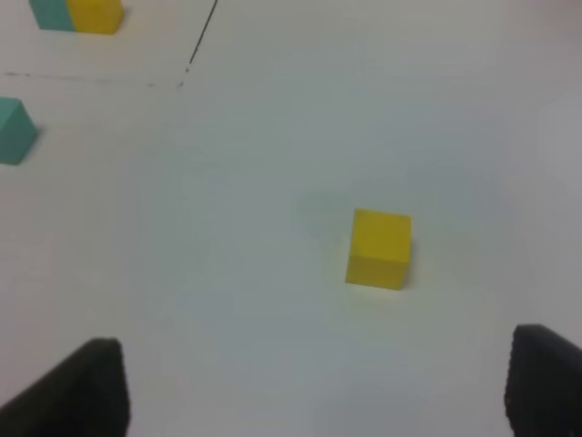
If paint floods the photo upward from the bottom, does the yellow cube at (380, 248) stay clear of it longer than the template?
no

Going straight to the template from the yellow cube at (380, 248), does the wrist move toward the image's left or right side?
left

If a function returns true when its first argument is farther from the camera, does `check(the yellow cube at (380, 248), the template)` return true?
no

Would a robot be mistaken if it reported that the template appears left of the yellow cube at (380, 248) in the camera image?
no

